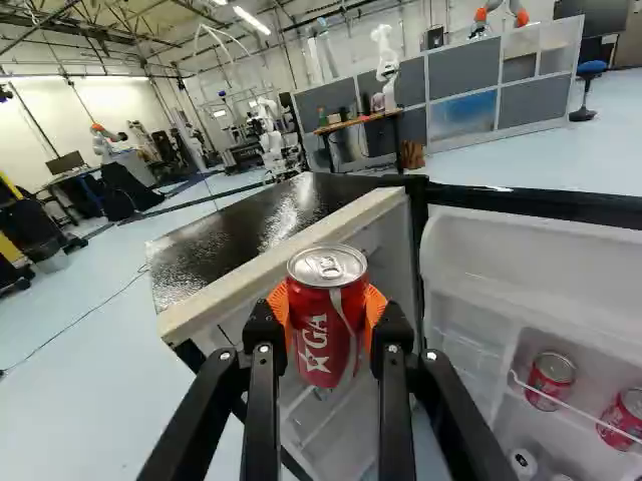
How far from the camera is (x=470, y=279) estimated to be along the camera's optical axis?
0.431 metres

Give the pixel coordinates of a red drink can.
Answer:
(328, 336)

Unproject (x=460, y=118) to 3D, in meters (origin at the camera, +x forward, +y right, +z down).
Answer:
(3.143, 1.708, -1.763)

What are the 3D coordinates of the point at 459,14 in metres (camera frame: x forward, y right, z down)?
(5.628, 3.109, -5.777)

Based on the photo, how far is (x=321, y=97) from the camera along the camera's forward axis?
10.073ft

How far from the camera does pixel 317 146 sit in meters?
3.482

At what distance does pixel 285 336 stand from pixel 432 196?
38.5 centimetres

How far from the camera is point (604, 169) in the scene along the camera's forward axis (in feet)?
6.284

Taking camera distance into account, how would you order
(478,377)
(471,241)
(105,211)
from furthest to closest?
1. (105,211)
2. (478,377)
3. (471,241)

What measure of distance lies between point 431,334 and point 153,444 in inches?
45.22

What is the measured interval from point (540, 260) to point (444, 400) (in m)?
0.363

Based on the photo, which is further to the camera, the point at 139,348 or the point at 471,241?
the point at 139,348

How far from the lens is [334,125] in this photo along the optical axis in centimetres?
290.8

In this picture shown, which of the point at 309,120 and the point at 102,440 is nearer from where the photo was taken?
the point at 102,440

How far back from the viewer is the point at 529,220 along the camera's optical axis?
0.332 meters

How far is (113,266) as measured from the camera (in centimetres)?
264.6

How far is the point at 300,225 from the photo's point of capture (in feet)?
1.391

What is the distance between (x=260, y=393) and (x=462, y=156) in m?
3.575
